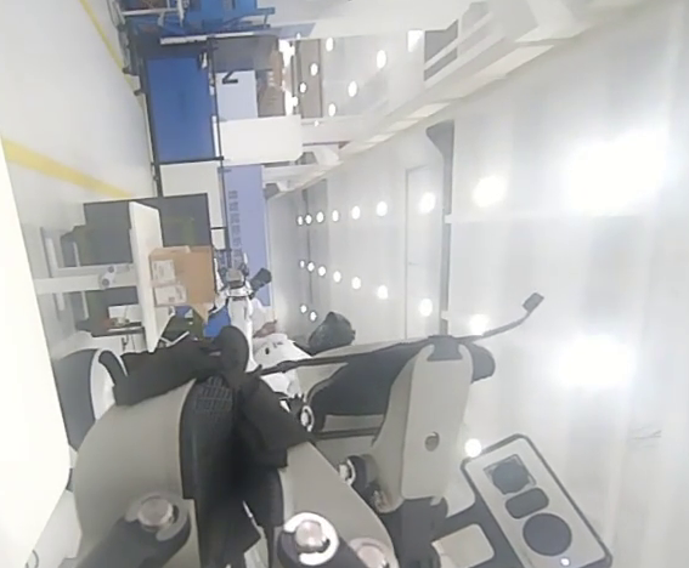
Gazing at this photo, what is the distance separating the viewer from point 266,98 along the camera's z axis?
692.2cm

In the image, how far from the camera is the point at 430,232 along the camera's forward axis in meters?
7.285

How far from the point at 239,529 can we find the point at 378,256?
24.085 feet

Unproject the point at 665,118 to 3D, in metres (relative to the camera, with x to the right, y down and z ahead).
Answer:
(2.285, -1.111, 4.918)

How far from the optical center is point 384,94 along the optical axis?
7449 mm

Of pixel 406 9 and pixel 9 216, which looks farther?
pixel 406 9

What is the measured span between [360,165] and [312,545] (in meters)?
7.587

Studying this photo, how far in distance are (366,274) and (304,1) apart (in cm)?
303.6

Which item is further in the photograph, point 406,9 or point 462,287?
point 462,287

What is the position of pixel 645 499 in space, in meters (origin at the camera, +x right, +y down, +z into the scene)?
(2.379, 1.808, 4.621)

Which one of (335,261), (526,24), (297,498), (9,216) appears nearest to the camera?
(297,498)

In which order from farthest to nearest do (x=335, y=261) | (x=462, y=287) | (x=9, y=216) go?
(x=335, y=261), (x=462, y=287), (x=9, y=216)

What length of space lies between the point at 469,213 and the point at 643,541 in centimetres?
371.3

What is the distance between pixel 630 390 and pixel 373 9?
4236mm

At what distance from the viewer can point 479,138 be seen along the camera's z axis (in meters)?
6.722

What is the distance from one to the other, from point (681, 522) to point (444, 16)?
498.4 cm

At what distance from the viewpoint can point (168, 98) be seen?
19.973ft

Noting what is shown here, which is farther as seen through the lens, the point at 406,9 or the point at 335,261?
the point at 335,261

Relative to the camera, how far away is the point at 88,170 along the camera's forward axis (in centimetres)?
365.9

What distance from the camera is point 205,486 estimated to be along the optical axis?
104mm

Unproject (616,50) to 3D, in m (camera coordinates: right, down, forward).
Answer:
(2.076, -1.748, 5.370)

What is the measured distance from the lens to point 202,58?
6163mm

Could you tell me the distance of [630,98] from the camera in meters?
5.212
